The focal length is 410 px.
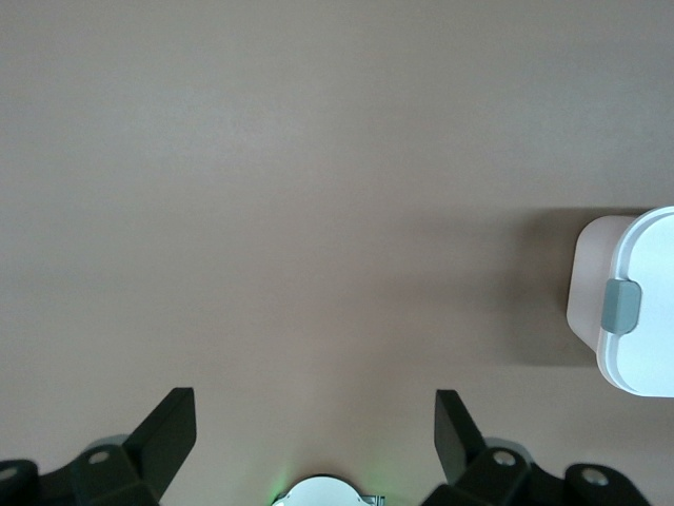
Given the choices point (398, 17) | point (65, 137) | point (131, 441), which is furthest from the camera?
point (65, 137)

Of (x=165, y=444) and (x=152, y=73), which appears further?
(x=152, y=73)

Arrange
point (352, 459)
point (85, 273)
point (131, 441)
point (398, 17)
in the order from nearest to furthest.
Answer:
point (131, 441)
point (398, 17)
point (85, 273)
point (352, 459)

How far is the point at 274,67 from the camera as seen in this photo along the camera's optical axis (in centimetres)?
57.5

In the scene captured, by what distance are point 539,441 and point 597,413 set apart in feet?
0.345

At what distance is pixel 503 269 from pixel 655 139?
280 millimetres

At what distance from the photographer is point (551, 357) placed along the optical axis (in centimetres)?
65.9

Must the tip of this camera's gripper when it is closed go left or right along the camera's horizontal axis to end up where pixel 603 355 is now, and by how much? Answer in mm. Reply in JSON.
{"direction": "right", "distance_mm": 335}

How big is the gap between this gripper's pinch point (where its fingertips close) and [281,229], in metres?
0.478

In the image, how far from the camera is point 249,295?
648 millimetres

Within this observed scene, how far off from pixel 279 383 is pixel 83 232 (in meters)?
0.391

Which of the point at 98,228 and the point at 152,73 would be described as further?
the point at 98,228

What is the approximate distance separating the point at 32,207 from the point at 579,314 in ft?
2.741

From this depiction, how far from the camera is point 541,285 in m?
0.633

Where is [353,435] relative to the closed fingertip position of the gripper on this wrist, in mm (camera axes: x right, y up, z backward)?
(33, -243, -533)

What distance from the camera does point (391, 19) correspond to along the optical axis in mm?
559

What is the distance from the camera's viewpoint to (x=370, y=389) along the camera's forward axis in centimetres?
67.8

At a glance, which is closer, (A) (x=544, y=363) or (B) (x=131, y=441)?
(B) (x=131, y=441)

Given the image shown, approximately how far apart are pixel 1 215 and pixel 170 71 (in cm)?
35.0

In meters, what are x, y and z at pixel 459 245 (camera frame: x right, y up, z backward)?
(0.182, 0.019, -0.623)

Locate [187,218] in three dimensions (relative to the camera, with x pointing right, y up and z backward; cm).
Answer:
(-23.3, 5.9, -62.3)

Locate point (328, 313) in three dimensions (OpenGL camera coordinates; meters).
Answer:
(-0.020, -0.089, -0.651)

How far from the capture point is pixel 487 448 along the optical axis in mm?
112

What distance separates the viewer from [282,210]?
24.32 inches

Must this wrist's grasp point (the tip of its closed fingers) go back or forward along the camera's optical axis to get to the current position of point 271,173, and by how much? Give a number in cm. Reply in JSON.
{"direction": "forward", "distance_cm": 44.2}

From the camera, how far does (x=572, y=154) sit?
1.939ft

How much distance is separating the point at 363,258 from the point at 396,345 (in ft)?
0.501
